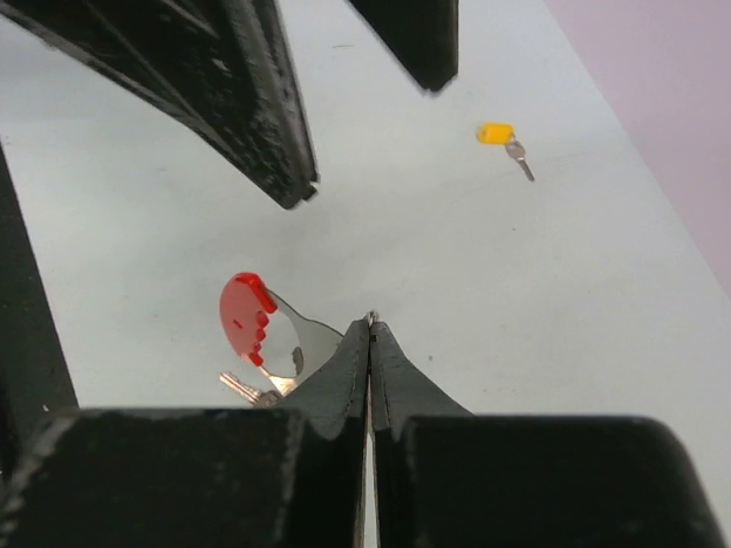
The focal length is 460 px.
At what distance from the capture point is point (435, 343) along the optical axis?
0.395 meters

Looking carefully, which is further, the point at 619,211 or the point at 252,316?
the point at 619,211

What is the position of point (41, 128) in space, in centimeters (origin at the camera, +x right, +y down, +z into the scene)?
(-24.1, -10.8, 34.2)

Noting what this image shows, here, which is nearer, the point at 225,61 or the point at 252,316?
the point at 225,61

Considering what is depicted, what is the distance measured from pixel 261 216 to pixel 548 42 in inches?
20.56

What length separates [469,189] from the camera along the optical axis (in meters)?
0.480

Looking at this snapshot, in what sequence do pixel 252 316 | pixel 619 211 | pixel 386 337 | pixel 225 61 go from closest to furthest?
pixel 225 61, pixel 386 337, pixel 252 316, pixel 619 211

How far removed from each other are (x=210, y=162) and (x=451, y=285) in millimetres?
237

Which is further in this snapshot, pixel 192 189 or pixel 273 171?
pixel 192 189

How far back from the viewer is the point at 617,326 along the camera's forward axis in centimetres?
48.4

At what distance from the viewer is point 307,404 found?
0.081 meters

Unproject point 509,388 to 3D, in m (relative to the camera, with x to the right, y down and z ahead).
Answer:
(0.128, 0.102, 0.404)

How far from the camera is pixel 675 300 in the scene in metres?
0.536

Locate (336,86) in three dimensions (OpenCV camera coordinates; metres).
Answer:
(-0.029, -0.191, 0.466)

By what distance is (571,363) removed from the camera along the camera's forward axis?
0.440 meters

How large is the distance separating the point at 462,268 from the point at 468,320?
0.051 meters

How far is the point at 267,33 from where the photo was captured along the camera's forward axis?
88 mm

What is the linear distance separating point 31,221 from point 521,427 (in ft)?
1.228

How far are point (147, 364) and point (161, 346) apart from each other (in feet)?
0.049

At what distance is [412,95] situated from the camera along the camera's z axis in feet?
1.651

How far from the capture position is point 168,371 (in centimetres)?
31.0

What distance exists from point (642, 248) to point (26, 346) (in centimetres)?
61.7

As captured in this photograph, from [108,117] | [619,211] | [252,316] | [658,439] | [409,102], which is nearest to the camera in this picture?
[658,439]
